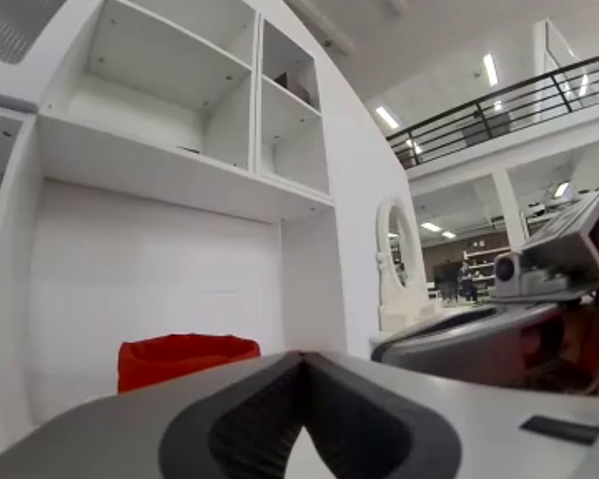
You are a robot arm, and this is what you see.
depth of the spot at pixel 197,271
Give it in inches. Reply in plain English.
The distance between the lens and the spot at pixel 197,271 is 24.4 inches.
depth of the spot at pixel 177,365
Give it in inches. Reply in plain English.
The distance between the lens and the spot at pixel 177,365 is 8.7 inches.
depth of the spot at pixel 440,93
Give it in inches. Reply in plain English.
The distance between the lens and the spot at pixel 440,93 is 133.4 inches.
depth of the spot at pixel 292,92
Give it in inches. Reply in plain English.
The distance between the lens and the spot at pixel 292,92 is 27.2 inches.
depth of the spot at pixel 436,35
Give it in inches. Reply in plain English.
The distance between the lens and the spot at pixel 436,35 is 110.9 inches.
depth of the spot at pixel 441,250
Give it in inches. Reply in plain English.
The distance between the lens and the spot at pixel 441,250 is 191.1 inches.
